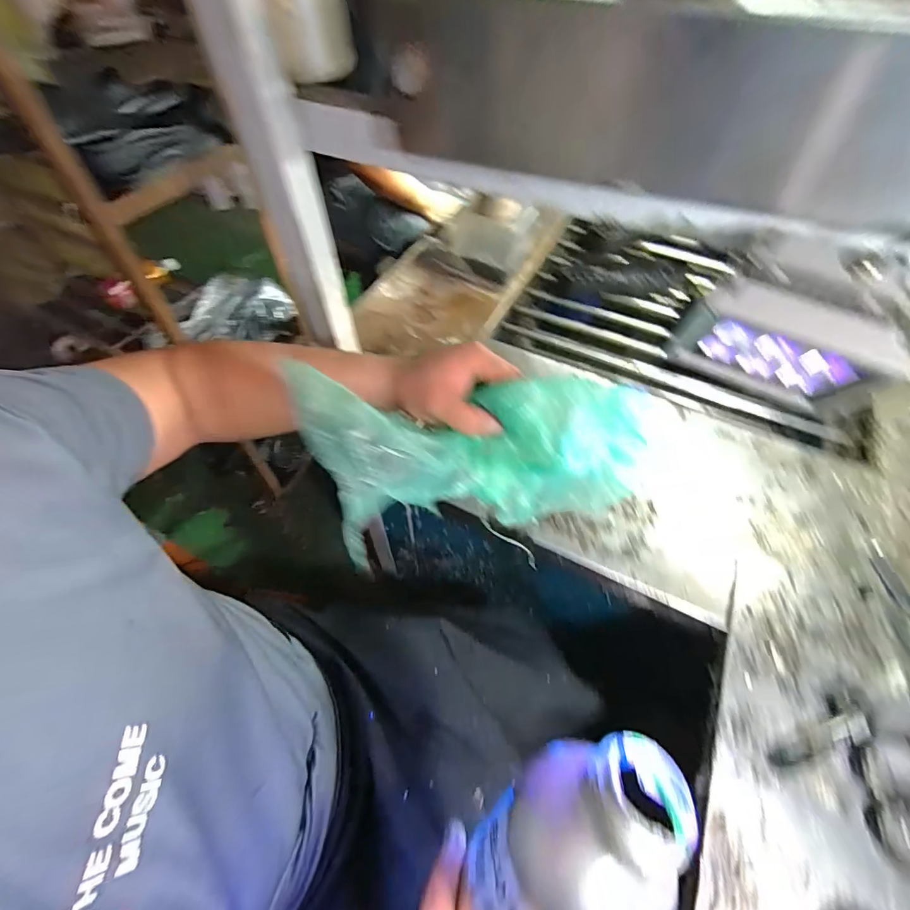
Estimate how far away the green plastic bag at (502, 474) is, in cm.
30.0
